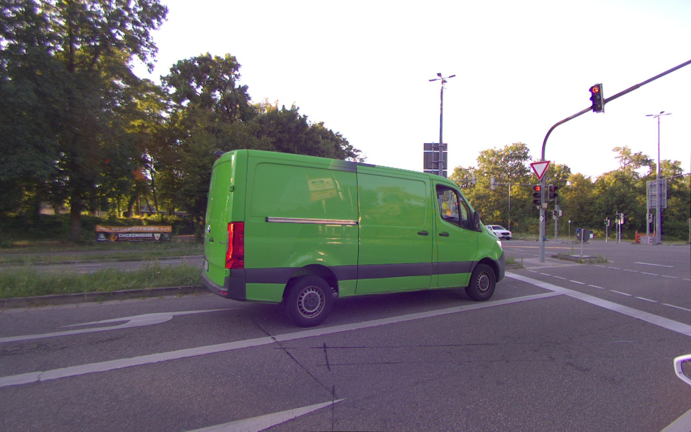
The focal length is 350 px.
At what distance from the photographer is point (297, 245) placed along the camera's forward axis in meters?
4.81

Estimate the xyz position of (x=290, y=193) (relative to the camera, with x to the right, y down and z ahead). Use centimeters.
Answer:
(-79, -32, 483)

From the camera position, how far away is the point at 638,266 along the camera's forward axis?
487 inches

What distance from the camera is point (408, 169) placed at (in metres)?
6.00

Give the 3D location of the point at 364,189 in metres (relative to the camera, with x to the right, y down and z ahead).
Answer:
(0.25, -0.44, 5.47)

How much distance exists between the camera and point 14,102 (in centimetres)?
1460

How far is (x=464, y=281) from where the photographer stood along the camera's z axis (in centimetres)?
659

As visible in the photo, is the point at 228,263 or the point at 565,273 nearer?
the point at 228,263

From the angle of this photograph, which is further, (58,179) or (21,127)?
(58,179)

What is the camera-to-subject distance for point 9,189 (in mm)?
18252

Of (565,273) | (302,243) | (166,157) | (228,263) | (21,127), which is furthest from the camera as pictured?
(166,157)

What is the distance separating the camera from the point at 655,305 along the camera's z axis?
254 inches

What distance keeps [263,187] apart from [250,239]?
677 mm

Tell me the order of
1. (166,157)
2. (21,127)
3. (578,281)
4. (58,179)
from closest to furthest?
1. (578,281)
2. (21,127)
3. (58,179)
4. (166,157)

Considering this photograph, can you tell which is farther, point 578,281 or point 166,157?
point 166,157

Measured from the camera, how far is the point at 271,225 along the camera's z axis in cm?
466

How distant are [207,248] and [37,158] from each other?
52.9 ft

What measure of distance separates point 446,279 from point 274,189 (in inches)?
137

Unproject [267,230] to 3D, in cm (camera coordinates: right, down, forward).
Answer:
(-106, 15, 461)

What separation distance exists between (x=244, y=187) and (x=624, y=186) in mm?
82420

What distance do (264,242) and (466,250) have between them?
3887 millimetres

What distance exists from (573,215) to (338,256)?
6977cm

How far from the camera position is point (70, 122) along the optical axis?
60.6ft
